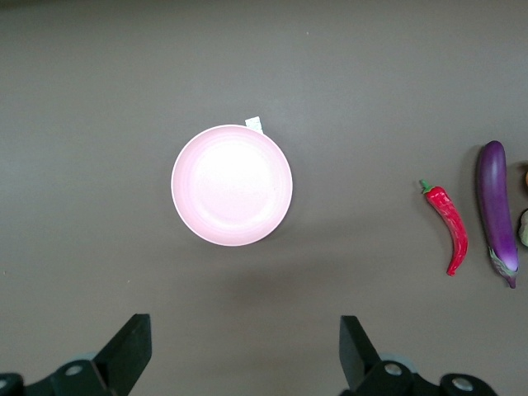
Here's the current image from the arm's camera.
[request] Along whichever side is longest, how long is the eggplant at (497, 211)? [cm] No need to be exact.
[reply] 23 cm
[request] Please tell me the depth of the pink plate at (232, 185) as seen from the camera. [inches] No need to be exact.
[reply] 21 in
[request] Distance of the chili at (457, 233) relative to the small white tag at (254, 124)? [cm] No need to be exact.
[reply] 39 cm
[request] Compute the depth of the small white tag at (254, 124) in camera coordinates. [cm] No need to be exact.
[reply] 53 cm
